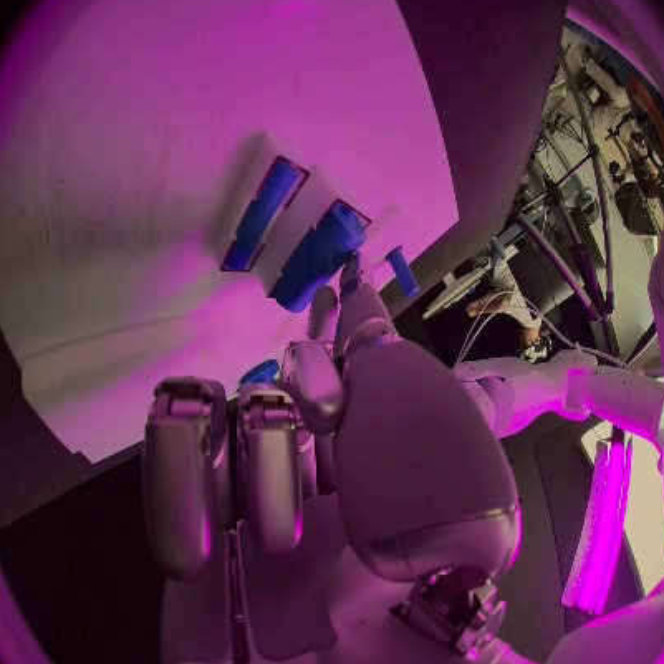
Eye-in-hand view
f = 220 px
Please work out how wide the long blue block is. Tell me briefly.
That'd be about 2.3 cm.

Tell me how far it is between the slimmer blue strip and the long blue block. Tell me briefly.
I get 3.7 cm.

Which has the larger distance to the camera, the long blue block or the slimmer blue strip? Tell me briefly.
The long blue block is deeper.

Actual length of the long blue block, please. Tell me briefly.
Estimated 6.2 cm.

